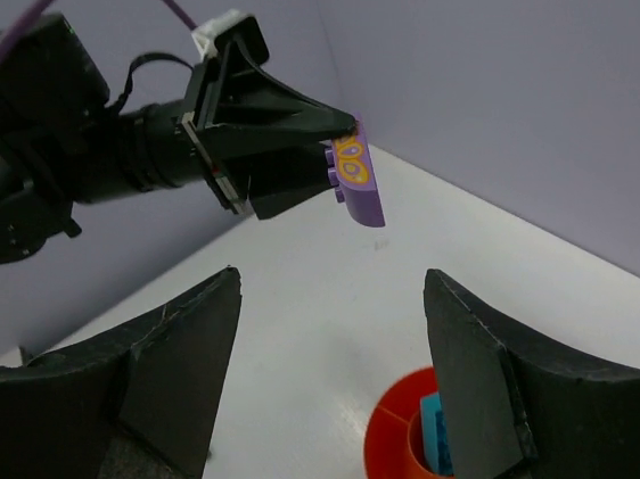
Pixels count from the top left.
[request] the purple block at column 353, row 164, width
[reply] About 1.9 cm, judging by the image.
